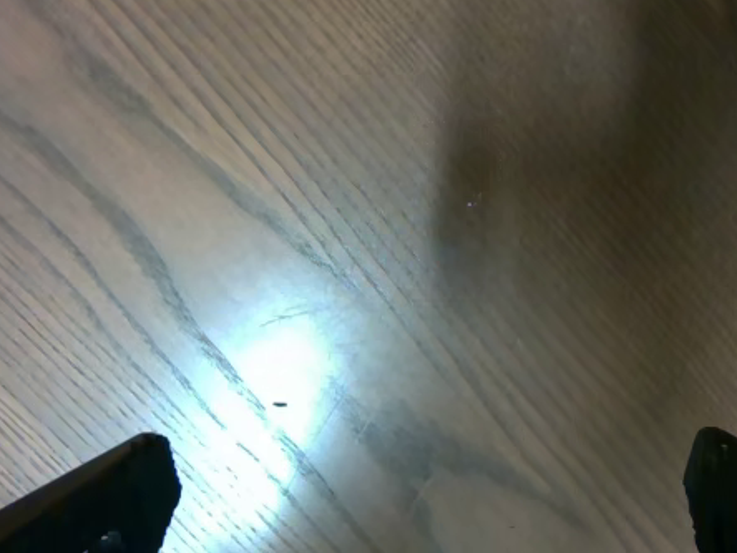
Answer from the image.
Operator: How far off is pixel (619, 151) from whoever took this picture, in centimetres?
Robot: Close to 21.0 cm.
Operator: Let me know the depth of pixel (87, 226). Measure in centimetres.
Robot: 24.3 cm, roughly.
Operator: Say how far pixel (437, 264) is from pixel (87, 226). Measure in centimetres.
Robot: Somewhere around 15.2 cm.
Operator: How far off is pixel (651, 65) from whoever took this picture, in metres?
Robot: That's 0.204 m.
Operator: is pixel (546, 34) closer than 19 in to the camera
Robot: yes
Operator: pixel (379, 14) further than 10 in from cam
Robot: no
